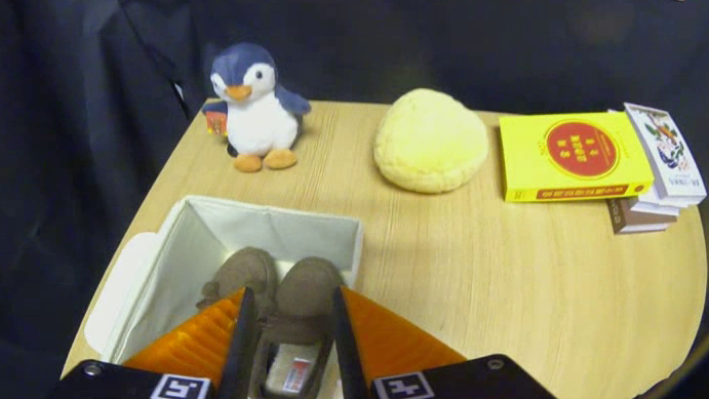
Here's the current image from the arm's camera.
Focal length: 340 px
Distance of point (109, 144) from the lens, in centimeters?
70.7 cm, roughly.

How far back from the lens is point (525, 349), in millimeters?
Roughly 364 mm from the viewpoint.

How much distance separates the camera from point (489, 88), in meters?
Its depth is about 0.615 m.

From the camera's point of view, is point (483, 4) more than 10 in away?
yep

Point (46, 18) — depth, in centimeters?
Approximately 40.5 cm.

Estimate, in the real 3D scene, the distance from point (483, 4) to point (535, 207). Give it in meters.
Approximately 0.399 m.

